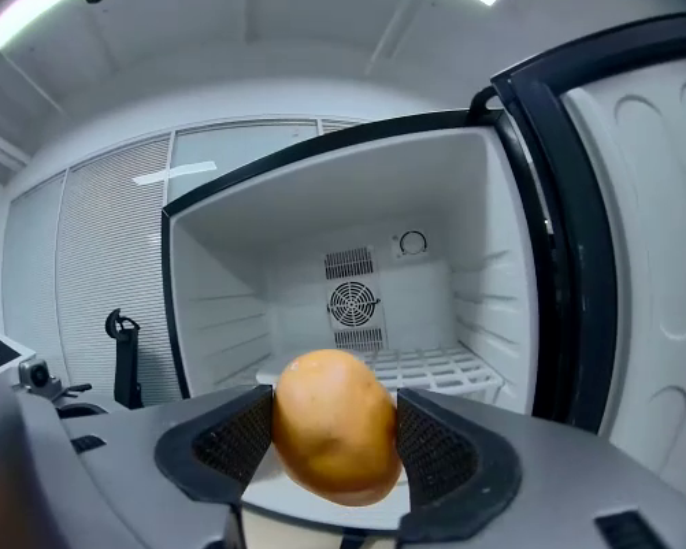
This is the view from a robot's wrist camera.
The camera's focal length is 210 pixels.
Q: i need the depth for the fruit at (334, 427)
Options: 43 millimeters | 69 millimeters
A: 69 millimeters
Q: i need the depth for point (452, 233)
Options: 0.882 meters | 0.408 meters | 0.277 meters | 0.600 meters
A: 0.277 meters
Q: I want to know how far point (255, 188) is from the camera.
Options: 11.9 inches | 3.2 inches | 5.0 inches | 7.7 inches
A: 7.7 inches
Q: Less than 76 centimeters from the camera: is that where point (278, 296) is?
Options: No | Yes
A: Yes
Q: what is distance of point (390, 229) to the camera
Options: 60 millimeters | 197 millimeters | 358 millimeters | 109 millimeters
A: 358 millimeters
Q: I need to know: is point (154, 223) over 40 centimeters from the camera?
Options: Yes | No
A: Yes
